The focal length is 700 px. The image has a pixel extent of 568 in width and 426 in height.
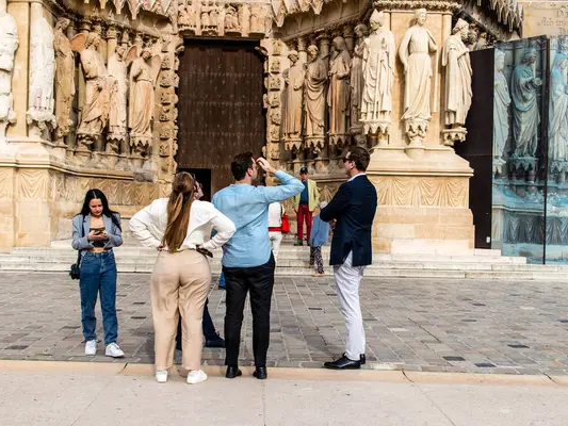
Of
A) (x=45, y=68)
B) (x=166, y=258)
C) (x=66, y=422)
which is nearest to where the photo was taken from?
(x=66, y=422)

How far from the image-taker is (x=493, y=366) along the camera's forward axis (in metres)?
5.83

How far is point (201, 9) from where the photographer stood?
59.9ft

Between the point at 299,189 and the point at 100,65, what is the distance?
1196 cm

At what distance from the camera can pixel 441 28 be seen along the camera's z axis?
14.2 meters

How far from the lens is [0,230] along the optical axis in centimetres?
1322

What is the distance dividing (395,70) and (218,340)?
9209 mm

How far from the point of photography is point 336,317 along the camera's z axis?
802cm

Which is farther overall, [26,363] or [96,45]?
[96,45]

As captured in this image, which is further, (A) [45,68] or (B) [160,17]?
(B) [160,17]

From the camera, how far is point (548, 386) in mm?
5263

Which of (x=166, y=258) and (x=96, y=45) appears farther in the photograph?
(x=96, y=45)

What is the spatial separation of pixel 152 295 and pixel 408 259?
867cm

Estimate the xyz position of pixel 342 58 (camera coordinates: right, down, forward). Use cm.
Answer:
(139, -367, 1656)

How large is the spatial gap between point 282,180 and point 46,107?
32.4 ft

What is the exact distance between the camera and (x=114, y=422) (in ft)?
13.6

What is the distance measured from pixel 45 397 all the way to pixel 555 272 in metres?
10.7

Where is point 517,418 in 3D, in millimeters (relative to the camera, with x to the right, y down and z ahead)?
(1465, 1288, 4411)

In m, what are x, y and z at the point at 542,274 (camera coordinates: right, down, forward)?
(4.72, 1.12, 12.83)

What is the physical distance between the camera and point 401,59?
13.9 metres

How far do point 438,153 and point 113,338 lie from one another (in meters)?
9.70

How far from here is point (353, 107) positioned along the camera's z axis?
15.8 meters

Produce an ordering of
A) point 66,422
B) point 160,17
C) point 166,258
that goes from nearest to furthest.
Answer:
point 66,422, point 166,258, point 160,17
